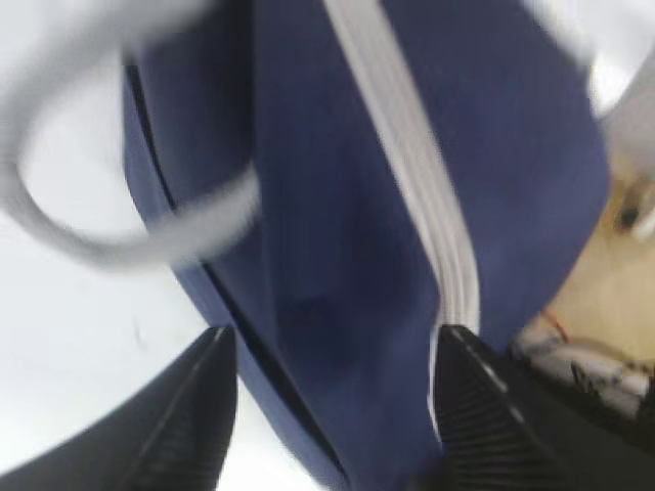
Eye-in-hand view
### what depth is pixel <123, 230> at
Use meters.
0.329 m

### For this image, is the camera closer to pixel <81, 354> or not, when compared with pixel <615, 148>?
yes

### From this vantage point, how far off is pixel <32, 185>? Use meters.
0.322 m

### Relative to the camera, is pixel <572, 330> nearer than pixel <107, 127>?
no

